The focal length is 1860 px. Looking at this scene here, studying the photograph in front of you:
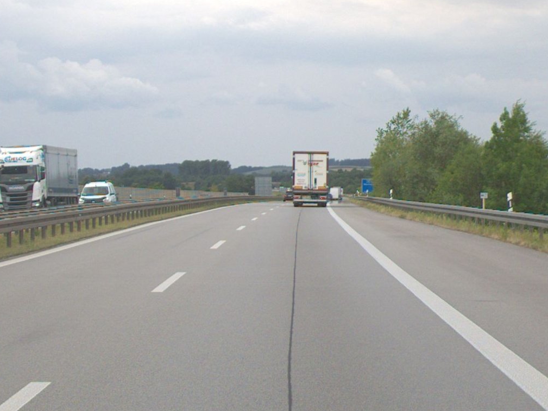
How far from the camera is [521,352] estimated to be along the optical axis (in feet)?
55.0

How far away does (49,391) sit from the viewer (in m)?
13.4

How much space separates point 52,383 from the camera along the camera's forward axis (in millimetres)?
13827

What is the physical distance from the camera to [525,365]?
15.6 m

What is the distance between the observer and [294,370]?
590 inches

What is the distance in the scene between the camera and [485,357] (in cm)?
1626

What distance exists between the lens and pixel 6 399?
12734 mm

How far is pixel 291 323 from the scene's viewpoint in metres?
19.6
